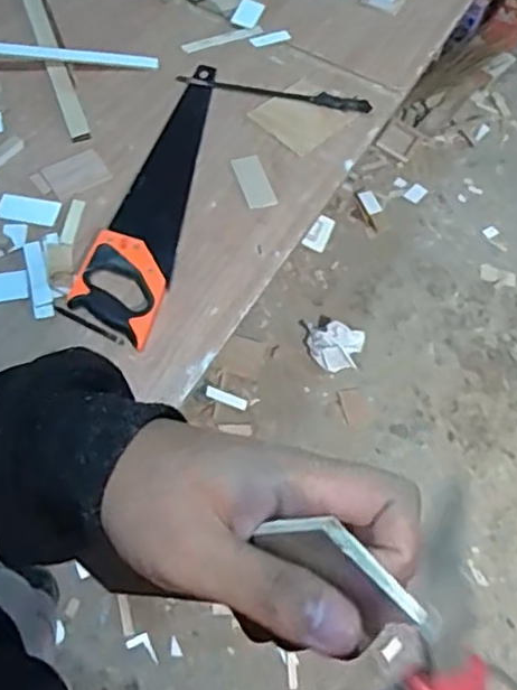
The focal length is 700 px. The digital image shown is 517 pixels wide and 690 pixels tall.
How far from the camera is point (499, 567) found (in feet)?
5.262

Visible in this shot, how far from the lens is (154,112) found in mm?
1064

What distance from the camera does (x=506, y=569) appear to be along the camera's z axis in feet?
5.258

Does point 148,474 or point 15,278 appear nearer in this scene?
point 148,474

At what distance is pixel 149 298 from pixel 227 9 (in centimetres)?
64.9

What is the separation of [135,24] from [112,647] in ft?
3.886

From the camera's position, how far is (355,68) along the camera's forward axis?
3.795 ft

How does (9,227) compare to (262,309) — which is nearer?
(9,227)

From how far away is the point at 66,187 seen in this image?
0.979 metres

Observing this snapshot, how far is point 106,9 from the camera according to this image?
3.964 ft

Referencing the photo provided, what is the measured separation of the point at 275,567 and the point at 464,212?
196.4cm

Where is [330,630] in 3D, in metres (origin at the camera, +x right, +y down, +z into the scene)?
(0.020, 0.086, 0.241)

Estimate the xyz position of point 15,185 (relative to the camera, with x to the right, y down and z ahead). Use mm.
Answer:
(-362, -237, 974)

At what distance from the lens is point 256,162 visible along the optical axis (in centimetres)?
104.3

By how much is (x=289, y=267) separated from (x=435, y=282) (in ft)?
1.275

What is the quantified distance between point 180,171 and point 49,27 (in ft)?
1.522

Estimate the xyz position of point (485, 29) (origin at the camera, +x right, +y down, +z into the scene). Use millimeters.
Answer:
(740, -1039, 2265)

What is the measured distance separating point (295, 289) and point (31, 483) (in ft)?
5.130

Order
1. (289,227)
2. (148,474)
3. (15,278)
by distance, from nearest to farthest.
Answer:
1. (148,474)
2. (15,278)
3. (289,227)

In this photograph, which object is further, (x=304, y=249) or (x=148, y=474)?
(x=304, y=249)

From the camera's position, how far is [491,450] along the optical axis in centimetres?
172.6

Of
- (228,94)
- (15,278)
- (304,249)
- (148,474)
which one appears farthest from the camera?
(304,249)

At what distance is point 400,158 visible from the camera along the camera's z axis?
209.3cm
